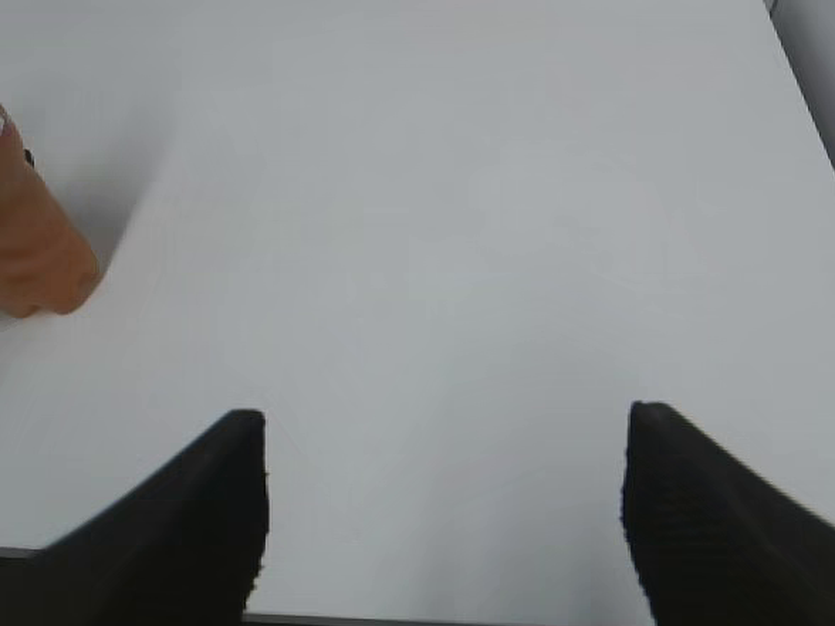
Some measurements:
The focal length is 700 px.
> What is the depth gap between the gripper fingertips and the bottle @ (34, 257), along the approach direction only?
27.7cm
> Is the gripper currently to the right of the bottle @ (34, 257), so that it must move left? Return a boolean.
True
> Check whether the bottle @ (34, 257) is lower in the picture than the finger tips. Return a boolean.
False
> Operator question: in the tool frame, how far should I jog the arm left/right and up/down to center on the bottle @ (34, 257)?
Left by 22.7cm, then down by 6.0cm
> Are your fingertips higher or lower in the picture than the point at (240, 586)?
Higher
